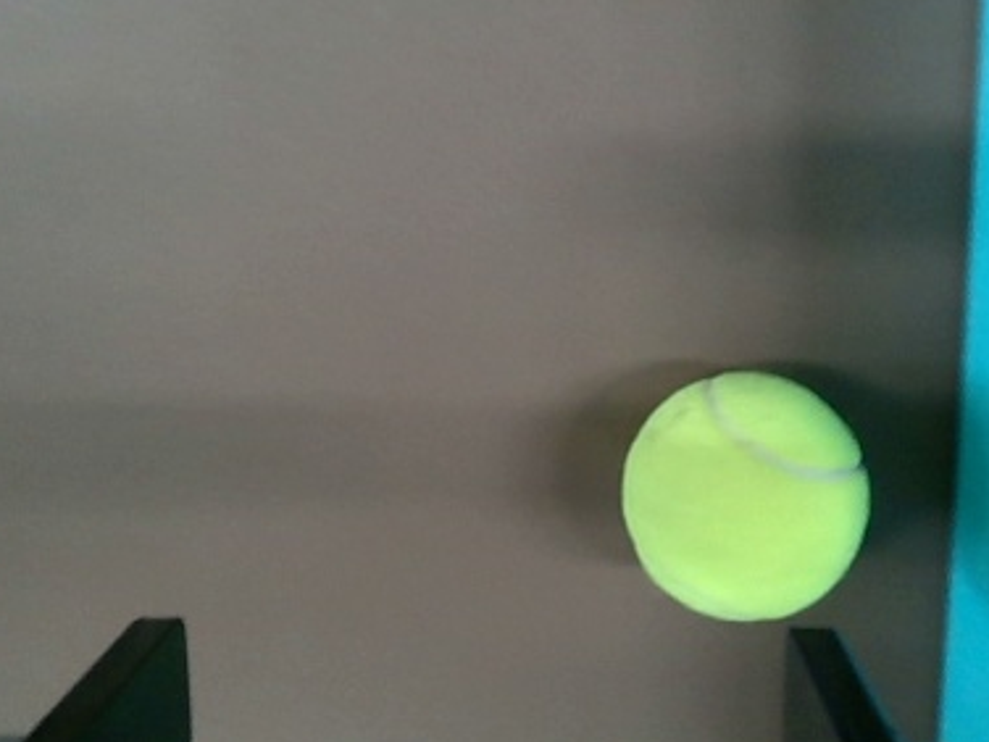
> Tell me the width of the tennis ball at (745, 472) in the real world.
Approx. 6.5 centimeters
